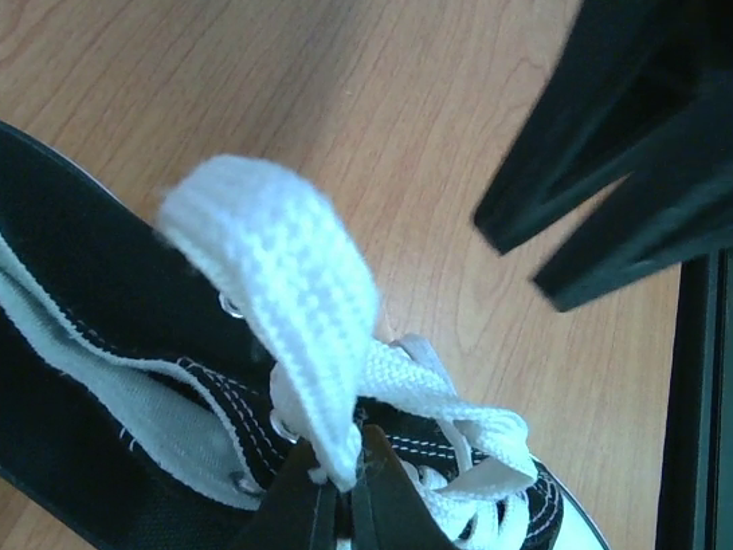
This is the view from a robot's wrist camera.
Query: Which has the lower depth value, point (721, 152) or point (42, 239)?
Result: point (721, 152)
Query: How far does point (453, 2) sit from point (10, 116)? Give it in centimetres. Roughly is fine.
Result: 20
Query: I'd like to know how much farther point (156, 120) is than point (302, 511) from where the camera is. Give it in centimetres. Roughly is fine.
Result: 10
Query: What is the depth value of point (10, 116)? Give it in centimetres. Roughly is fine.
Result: 14
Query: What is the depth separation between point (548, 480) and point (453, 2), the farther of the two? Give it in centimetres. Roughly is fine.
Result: 8
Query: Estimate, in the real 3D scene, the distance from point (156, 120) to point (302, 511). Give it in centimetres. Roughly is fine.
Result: 14
